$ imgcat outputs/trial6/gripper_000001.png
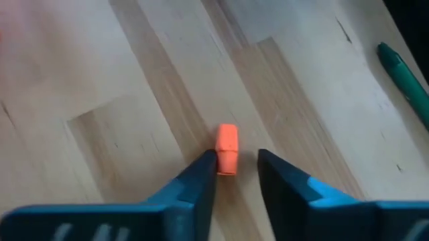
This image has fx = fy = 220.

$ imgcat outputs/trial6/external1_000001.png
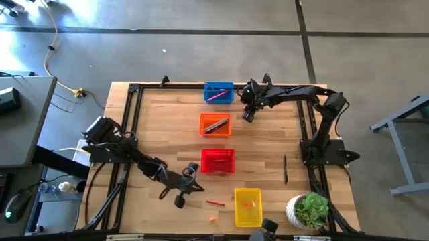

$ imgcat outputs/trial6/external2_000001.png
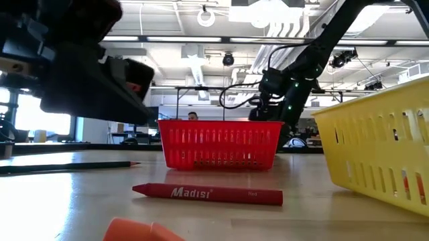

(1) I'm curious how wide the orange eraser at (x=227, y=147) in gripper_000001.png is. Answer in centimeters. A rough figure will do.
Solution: 1 cm
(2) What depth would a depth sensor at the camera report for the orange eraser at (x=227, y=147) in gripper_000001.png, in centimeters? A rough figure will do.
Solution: 10 cm
